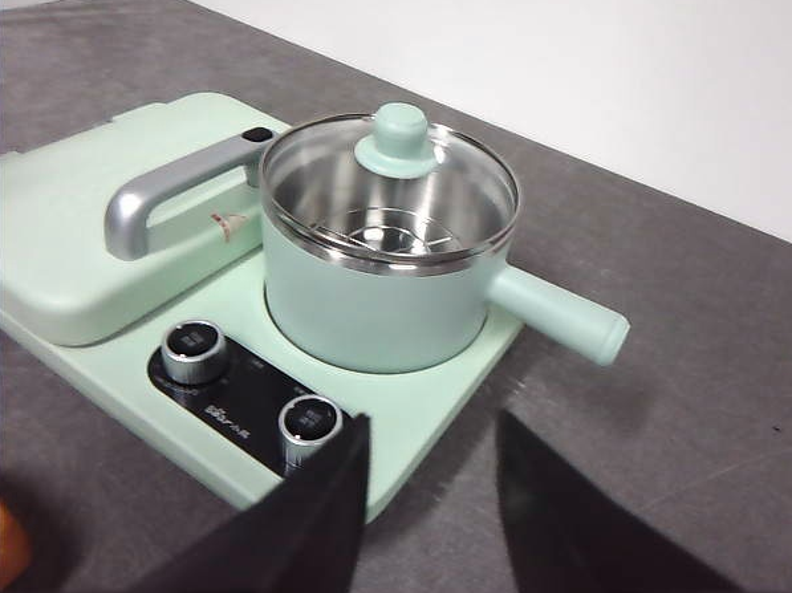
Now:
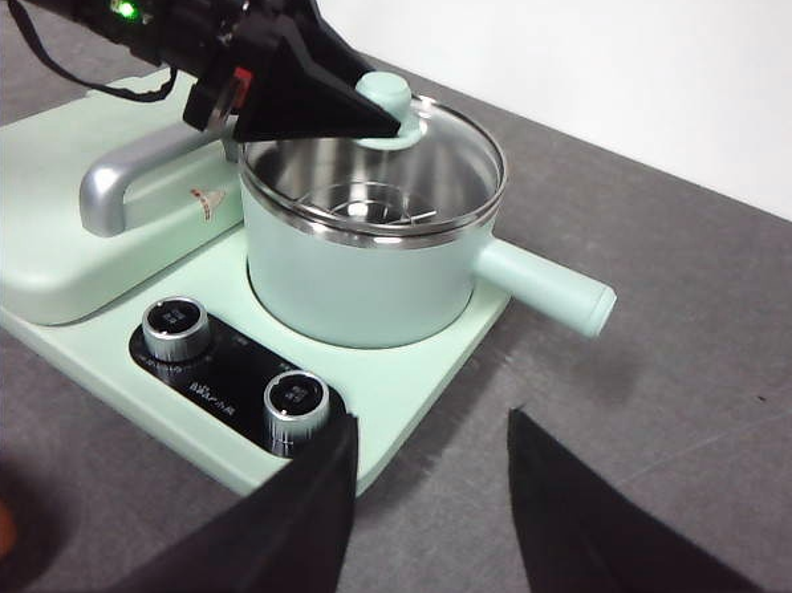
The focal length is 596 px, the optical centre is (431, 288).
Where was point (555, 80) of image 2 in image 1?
[568, 107]
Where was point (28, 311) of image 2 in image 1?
[50, 332]
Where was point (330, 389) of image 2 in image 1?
[344, 414]
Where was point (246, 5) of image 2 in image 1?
moved
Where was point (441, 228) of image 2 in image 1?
[456, 256]
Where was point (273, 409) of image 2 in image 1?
[288, 433]
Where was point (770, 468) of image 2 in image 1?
[785, 501]
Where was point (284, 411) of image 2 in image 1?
[298, 436]
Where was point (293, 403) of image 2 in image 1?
[307, 428]
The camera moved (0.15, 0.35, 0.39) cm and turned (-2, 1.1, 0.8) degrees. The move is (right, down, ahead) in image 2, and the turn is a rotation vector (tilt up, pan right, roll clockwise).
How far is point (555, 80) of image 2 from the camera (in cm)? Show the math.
Match in image 1: (568, 107)
Lens distortion: small
With the camera's turn undone = (568, 107) rotated by (2, -1.1, -0.8) degrees = (555, 83)
Parallax in y = 83 - 80 = 3 px, too small to triangulate
Depth by eye: about 72.2 cm
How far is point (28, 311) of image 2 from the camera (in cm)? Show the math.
Match in image 1: (50, 332)
Lens distortion: small
With the camera's turn undone = (50, 332) rotated by (2, -1.1, -0.8) degrees = (35, 317)
Parallax in x = 35 - 28 = 7 px, too small to triangulate
Depth by eye: about 32.9 cm
